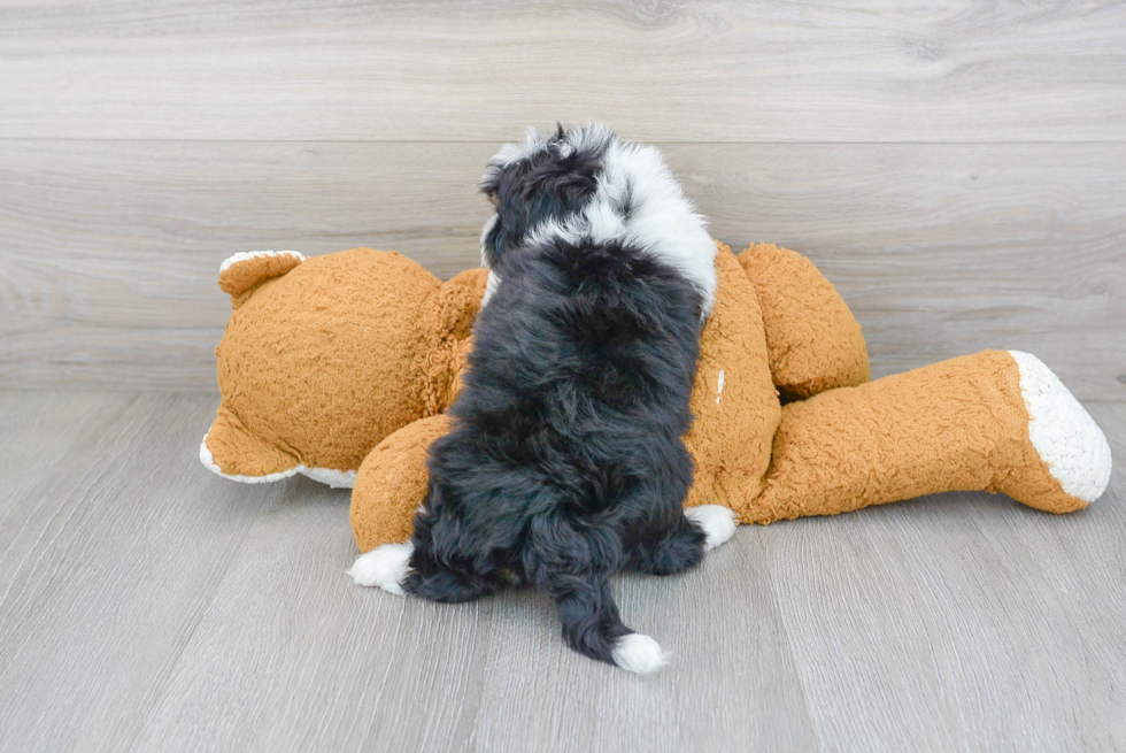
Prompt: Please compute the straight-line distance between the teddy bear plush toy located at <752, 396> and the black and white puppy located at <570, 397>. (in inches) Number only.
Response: 7.3

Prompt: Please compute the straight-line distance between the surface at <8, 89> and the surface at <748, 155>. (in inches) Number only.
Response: 26.3

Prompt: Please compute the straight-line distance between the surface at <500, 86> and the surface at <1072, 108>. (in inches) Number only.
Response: 19.7

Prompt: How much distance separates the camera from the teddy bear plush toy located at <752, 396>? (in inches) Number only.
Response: 35.8

